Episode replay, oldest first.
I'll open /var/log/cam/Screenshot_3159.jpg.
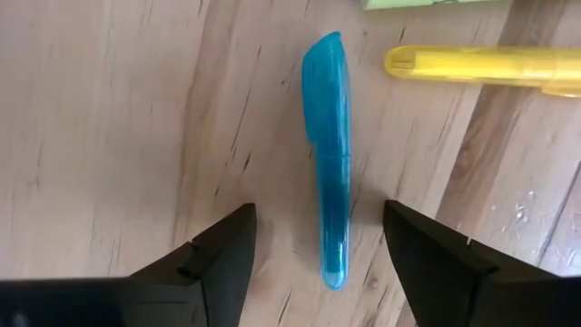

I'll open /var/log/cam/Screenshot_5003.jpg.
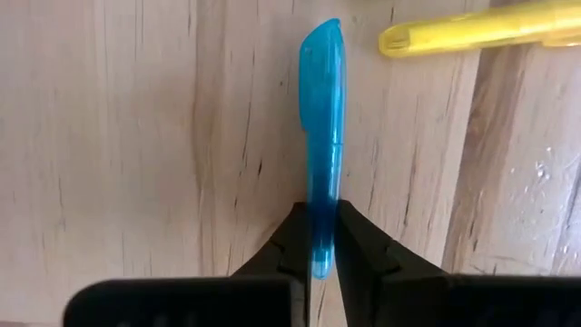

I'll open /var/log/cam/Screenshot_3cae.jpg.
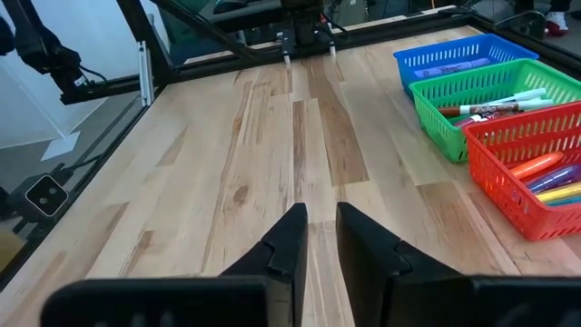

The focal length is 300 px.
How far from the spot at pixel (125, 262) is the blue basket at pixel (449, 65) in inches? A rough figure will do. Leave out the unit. 20
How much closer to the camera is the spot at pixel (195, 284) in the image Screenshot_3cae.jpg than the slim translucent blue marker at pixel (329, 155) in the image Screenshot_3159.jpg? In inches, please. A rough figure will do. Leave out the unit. 2
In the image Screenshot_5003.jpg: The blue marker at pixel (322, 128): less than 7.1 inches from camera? Yes.
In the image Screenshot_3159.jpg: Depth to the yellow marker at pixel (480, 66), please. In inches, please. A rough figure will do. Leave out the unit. 3
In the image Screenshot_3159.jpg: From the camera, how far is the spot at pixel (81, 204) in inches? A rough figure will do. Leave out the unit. 4
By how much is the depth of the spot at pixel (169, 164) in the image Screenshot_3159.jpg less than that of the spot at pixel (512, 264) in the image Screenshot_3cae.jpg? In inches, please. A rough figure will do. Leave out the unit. 5
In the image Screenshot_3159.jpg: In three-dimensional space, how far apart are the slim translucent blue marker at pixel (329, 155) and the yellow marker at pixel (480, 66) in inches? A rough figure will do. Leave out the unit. 2
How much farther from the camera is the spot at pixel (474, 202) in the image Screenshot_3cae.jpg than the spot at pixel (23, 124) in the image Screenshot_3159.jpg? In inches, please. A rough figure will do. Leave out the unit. 8
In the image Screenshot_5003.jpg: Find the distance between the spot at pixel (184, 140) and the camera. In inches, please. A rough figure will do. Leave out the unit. 3
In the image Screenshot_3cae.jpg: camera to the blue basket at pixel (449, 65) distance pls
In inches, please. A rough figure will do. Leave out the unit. 18
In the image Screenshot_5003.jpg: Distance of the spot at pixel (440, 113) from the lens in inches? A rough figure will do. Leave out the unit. 3
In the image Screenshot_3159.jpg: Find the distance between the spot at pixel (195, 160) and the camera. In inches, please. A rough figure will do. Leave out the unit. 4
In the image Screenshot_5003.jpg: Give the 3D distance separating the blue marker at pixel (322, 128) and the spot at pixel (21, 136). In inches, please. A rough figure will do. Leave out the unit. 3
